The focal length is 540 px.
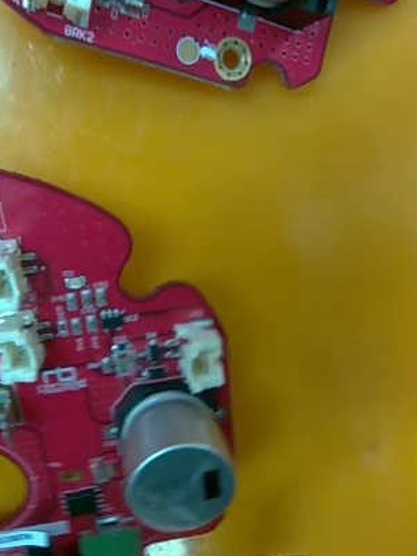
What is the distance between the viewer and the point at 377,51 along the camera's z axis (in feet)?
0.310

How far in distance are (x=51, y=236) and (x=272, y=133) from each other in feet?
0.135

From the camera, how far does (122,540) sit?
95 millimetres

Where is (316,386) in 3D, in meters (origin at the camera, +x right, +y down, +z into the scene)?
(0.021, 0.021, 0.104)

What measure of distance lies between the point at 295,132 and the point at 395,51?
2.2 centimetres

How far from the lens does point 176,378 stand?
0.088m

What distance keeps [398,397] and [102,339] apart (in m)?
0.061

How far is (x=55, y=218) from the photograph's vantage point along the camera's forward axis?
0.250 feet

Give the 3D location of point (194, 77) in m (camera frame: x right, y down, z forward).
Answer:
(-0.002, -0.030, 0.082)

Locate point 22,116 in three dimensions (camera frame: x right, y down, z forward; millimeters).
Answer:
(-29, -25, 84)

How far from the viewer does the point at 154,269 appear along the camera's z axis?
0.305 ft

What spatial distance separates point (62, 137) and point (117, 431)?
0.160 ft

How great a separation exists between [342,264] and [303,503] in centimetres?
4.9

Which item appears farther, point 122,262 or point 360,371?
point 360,371

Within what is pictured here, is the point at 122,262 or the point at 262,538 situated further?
the point at 262,538

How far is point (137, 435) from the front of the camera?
0.264ft

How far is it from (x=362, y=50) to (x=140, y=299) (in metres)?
0.056

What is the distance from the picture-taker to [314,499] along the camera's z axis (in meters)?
0.109

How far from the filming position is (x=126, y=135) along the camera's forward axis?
0.088 meters

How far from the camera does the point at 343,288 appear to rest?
0.332 feet
